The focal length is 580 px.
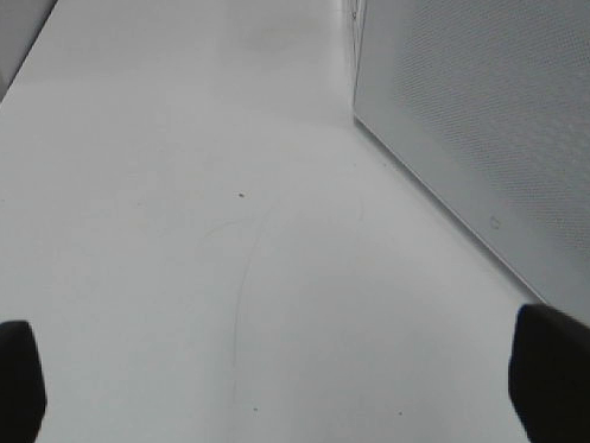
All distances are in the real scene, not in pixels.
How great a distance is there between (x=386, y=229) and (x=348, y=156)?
0.089 meters

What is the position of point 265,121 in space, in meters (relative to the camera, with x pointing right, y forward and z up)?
(-0.028, 0.558, 0.095)

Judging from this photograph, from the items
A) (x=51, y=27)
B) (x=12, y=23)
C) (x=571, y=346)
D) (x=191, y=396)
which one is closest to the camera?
(x=571, y=346)

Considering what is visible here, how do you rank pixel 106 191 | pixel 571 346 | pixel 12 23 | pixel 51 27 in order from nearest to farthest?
pixel 571 346, pixel 106 191, pixel 12 23, pixel 51 27

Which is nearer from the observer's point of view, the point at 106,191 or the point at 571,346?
the point at 571,346

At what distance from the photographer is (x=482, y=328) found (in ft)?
1.366

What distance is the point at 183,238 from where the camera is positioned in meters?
0.465

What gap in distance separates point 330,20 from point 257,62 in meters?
0.112

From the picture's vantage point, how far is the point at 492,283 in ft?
1.449

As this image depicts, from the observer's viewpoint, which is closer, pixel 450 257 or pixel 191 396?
pixel 191 396

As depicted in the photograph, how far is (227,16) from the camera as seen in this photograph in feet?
2.220

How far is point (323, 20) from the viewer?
670 mm

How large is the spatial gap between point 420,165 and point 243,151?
157 millimetres

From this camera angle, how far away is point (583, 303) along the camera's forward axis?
0.388m

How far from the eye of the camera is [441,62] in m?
0.415

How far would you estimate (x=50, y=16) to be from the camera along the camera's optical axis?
67.1 centimetres

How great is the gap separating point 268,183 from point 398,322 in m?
0.166

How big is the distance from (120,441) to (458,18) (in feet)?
1.123

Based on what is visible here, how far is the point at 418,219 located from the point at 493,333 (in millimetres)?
110

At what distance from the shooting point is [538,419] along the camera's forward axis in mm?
114

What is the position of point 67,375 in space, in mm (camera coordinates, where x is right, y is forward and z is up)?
(-152, 388, -103)

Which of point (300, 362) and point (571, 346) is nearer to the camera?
point (571, 346)

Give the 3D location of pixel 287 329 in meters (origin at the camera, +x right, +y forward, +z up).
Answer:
(-0.005, 0.413, -0.076)
